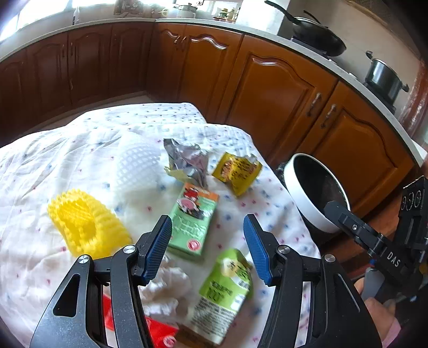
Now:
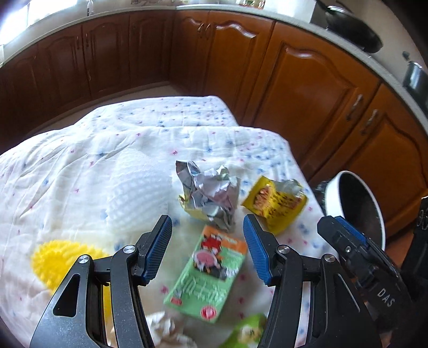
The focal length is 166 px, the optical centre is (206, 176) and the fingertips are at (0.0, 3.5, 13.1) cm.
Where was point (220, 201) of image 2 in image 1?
[195, 164]
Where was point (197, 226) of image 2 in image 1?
[179, 188]
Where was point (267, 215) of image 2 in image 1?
[231, 177]
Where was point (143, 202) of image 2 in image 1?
[141, 171]
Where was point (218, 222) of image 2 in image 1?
[194, 182]
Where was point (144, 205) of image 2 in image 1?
[141, 173]
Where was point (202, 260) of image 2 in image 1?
[185, 205]
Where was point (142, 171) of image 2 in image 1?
[141, 146]
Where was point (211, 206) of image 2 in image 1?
[189, 168]
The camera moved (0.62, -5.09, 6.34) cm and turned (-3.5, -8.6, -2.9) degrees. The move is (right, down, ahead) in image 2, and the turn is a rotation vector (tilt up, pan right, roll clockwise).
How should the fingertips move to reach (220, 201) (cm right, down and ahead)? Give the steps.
Same point in image 1: (195, 164)
Lens distortion: small
With the camera's turn undone = (195, 164) rotated by (3.5, 8.6, 2.9) degrees = (221, 154)
Shift in y = 154 - 201 = -47 px
Pixels from centre = 154 - 176 = -22 px
Depth = (focal length * move down - pixels from centre * move ahead) / shift = (166 * (-5.09) - (-22) * 6.34) / (-47) = (-844.94 - (-139.48)) / (-47) = -705.46 / (-47) = 15.0 cm
Right of the camera = (x - centre x) * depth / focal length = (220 - 206) * 15.0 / 166 = 1.3 cm
Down from the camera = (y - centre y) * depth / focal length = (201 - 176) * 15.0 / 166 = 2.3 cm
From the fingertips = (right, down, depth) - fingertips = (1.3, 2.3, 15.0) - (0.0, 3.5, 13.1) = (1.3, -1.2, 1.9) cm
Between the fingers? no
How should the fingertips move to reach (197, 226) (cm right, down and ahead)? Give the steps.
Same point in image 1: (179, 188)
Lens distortion: small
With the camera's turn undone = (179, 188) rotated by (3.5, 8.6, 2.9) degrees = (204, 177)
Shift in y = 177 - 226 = -49 px
Pixels from centre = 177 - 176 = 1 px
Depth = (focal length * move down - pixels from centre * move ahead) / shift = (166 * (-5.09) - 1 * 6.34) / (-49) = (-844.94 - 6.34) / (-49) = -851.28 / (-49) = 17.4 cm
Right of the camera ~ -0.9 cm
Down from the camera ~ 5.5 cm
From the fingertips = (right, down, depth) - fingertips = (-0.9, 5.5, 17.4) - (0.0, 3.5, 13.1) = (-0.9, 2.0, 4.3) cm
Between the fingers? no
